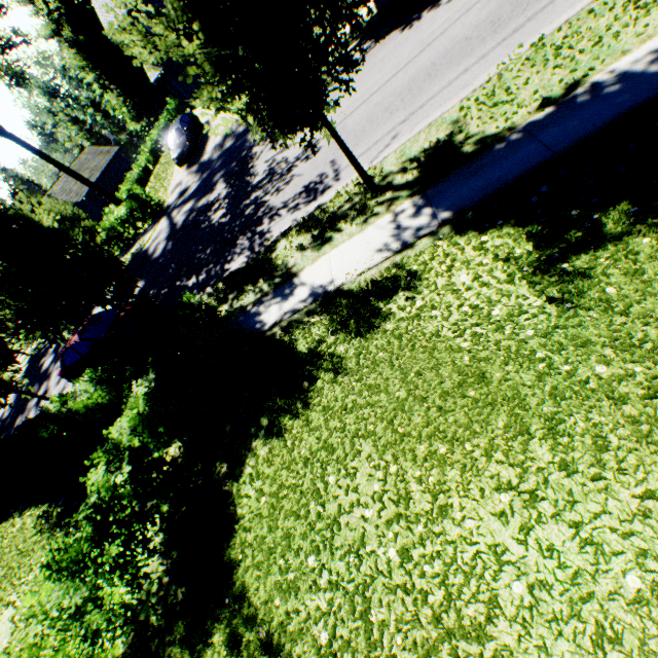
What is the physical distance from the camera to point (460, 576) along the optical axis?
279cm

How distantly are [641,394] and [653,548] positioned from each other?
113 centimetres

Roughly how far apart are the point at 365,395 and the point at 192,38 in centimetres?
553

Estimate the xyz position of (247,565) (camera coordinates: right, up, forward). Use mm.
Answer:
(-1036, -3005, 4172)

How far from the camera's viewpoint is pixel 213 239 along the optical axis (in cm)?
1281

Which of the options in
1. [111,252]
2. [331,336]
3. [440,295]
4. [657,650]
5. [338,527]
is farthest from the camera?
[111,252]

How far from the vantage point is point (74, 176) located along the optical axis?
23266 mm

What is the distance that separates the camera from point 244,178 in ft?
46.0

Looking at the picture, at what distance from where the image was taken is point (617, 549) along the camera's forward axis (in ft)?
7.77

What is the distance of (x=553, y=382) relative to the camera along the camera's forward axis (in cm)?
325

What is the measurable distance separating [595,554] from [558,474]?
0.58 meters

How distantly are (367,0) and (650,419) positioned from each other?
20.7ft

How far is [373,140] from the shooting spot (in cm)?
856

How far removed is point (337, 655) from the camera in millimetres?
3059

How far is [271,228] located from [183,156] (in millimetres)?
16255

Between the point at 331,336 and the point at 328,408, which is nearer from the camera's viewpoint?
the point at 328,408

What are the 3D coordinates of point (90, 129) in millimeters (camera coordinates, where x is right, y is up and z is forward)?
(-46843, 39356, 64750)

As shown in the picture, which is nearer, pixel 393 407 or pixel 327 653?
pixel 327 653

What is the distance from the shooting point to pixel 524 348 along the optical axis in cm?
359

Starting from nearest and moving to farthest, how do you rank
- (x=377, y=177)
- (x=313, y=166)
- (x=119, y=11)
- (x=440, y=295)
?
1. (x=440, y=295)
2. (x=377, y=177)
3. (x=313, y=166)
4. (x=119, y=11)

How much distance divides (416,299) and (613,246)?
2.33 meters

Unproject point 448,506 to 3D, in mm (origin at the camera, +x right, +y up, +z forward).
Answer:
(1141, -1690, 3135)

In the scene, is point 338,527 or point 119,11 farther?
point 119,11
